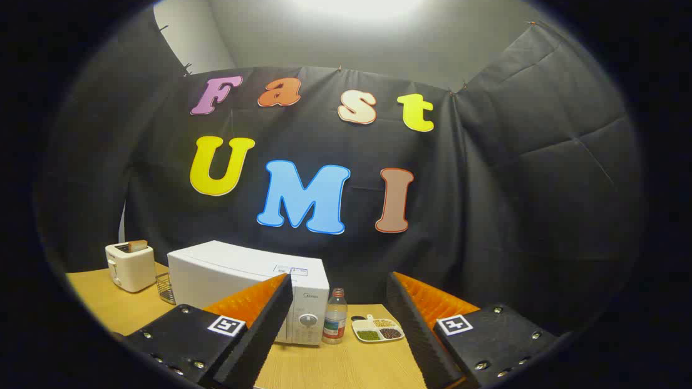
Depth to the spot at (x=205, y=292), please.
32.9 centimetres

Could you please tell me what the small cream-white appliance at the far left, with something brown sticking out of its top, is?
A toaster

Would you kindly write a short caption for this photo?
A robot gripper faces a table of kitchen items beneath colourful letters on a black backdrop.

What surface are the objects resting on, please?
A light wooden tabletop

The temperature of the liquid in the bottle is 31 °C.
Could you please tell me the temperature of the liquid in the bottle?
31 °C

